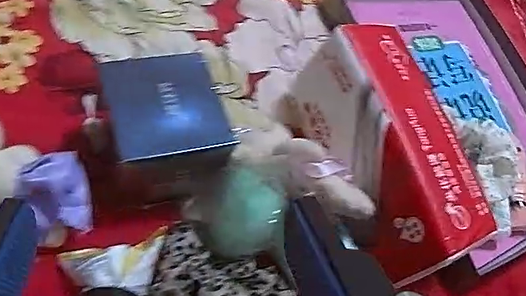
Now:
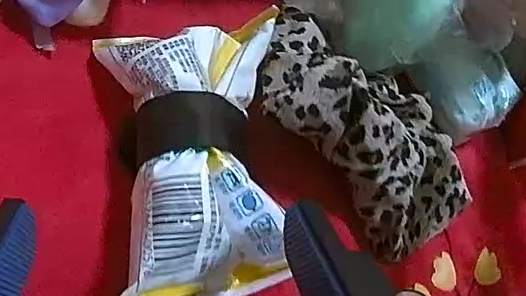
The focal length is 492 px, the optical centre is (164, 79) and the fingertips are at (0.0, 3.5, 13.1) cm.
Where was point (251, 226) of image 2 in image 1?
out of view
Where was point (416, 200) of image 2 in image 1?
out of view
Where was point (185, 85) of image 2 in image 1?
[103, 283]
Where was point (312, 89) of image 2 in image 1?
[171, 280]
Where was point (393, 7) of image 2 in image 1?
[234, 222]
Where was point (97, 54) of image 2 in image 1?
[60, 263]
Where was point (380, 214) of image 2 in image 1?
out of view
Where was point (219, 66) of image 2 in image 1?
[127, 268]
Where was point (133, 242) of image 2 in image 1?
out of view
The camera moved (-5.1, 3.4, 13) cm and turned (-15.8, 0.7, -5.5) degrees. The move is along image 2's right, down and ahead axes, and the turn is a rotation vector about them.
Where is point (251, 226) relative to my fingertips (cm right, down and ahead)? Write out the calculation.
Same point in image 1: out of view, so can't triangulate
Depth ≈ 12.9 cm
Right of the camera ≈ 2.4 cm
Down from the camera ≈ 4.0 cm
From the fingertips = (right, down, depth) - fingertips = (2.4, 4.0, 12.9) - (0.0, 3.5, 13.1) = (2.4, 0.5, -0.2) cm
Between the fingers? maybe
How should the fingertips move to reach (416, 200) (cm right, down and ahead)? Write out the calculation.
Same point in image 1: out of view, so can't triangulate
Depth ≈ 16.6 cm
Right of the camera ≈ 9.6 cm
Down from the camera ≈ 4.6 cm
From the fingertips = (right, down, depth) - fingertips = (9.6, 4.6, 16.6) - (0.0, 3.5, 13.1) = (9.6, 1.1, 3.5) cm
Between the fingers? no
